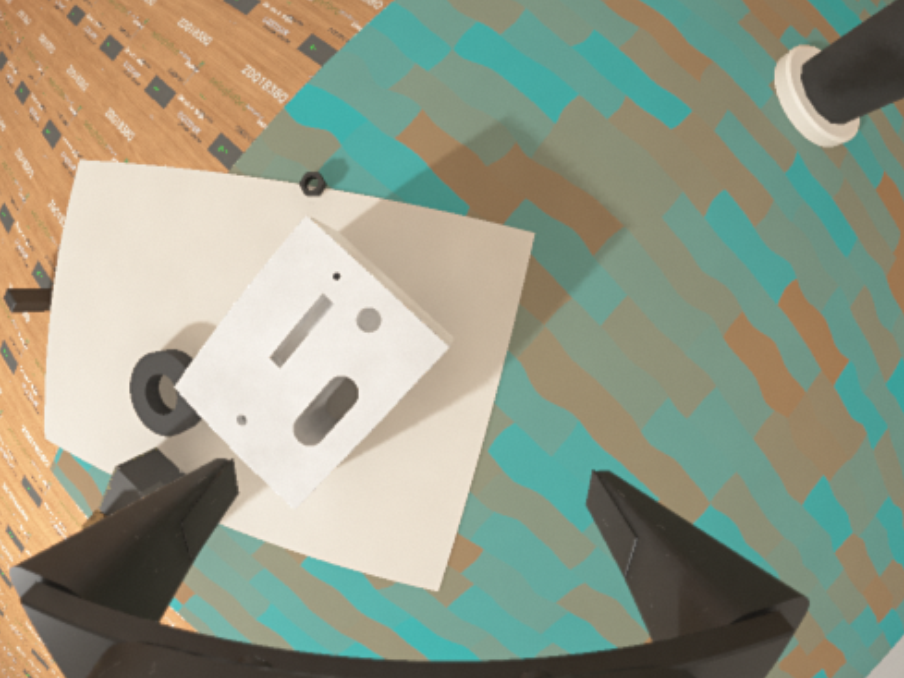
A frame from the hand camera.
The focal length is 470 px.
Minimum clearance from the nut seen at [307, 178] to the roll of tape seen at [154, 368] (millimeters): 150
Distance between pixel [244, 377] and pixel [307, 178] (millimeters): 143
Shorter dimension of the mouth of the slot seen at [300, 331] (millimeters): 9
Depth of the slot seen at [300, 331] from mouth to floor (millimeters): 12
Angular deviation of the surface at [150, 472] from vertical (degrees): 0
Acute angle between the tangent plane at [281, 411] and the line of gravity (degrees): 90
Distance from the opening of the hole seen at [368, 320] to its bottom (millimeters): 9
